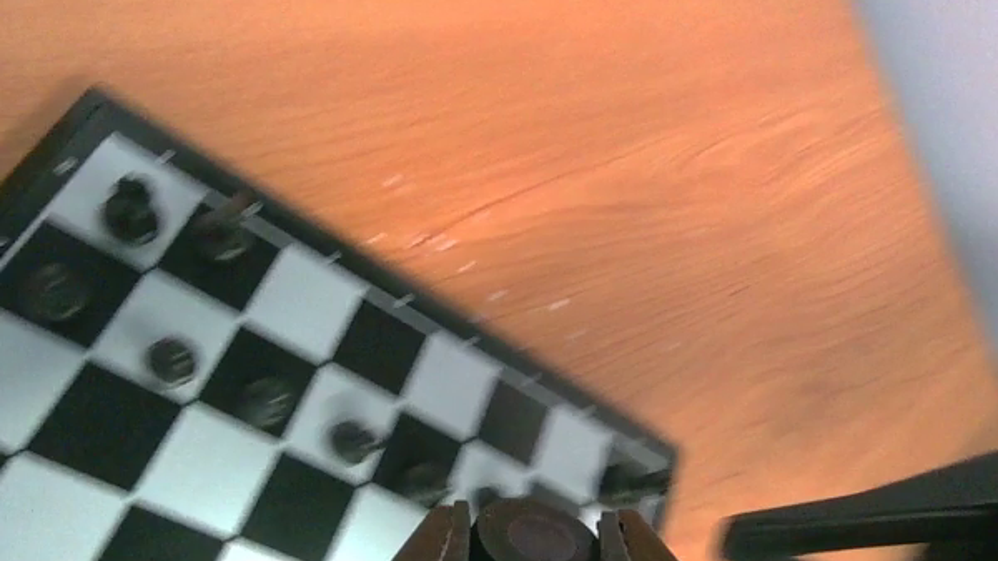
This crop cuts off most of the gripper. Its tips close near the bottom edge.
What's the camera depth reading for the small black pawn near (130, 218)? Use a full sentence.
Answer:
The estimated depth of the small black pawn near (130, 218) from the camera is 0.201 m.
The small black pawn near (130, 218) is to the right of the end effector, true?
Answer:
No.
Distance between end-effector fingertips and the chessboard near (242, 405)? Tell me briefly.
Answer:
Distance from the fingertips to the chessboard: 0.151 m.
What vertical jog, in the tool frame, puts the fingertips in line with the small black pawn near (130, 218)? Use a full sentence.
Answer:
Measured in the wrist cam image, the small black pawn near (130, 218)'s vertical distance from the end effector's aim line is 0.013 m up.
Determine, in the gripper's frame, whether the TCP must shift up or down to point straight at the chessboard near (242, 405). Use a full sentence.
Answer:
To aim directly at the chessboard near (242, 405), the end effector must shift, in its own frame, down.
